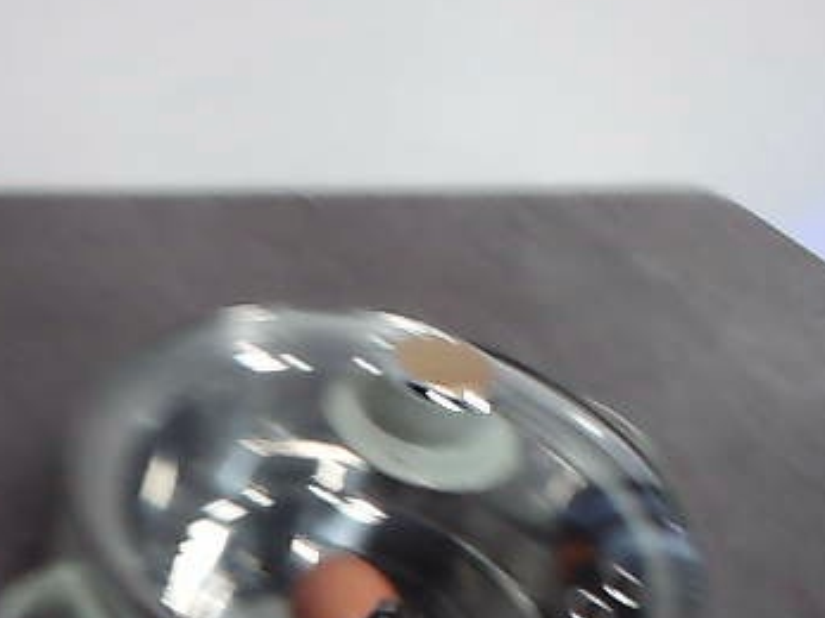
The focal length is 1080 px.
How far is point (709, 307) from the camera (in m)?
0.946
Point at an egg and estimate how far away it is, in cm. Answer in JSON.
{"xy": [341, 590], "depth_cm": 43.8}
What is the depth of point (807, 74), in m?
1.166
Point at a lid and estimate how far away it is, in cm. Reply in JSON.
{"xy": [276, 440], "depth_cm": 44.9}
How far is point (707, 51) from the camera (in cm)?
107.1
